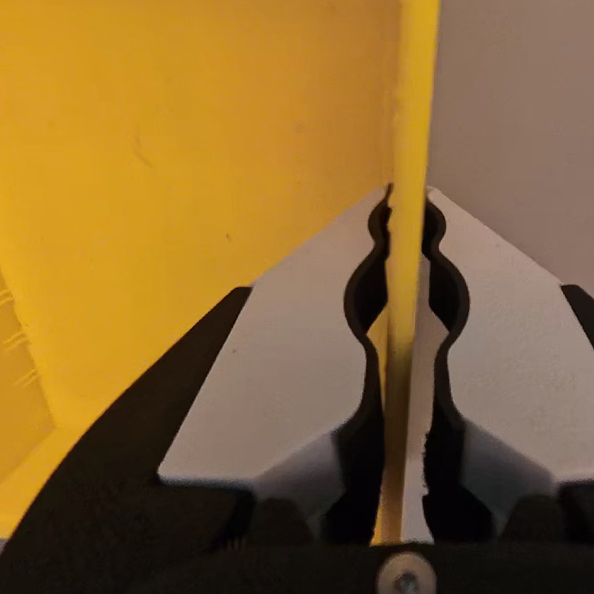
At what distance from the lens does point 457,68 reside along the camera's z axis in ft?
0.543

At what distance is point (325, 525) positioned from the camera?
0.254 m

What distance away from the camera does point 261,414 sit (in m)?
0.078

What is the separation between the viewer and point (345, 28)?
0.520 ft

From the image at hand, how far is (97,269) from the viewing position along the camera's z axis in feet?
0.815

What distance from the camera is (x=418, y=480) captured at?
0.292 meters

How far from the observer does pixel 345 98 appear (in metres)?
0.172
